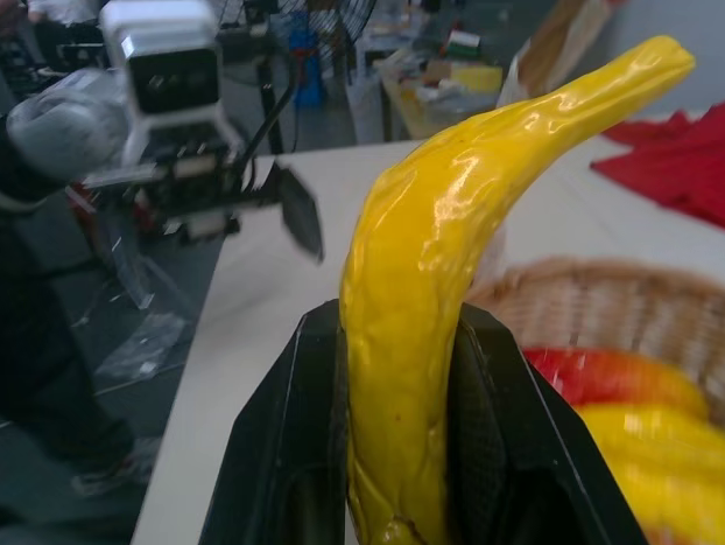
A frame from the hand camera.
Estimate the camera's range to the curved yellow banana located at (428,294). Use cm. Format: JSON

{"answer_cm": 6.9}

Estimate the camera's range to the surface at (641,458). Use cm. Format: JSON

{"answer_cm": 19.6}

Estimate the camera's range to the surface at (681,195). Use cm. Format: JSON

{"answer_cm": 46.8}

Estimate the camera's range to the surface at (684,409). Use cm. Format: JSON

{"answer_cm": 22.2}

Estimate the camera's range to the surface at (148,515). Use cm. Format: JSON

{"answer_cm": 24.4}

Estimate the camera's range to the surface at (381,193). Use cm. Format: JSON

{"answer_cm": 8.0}

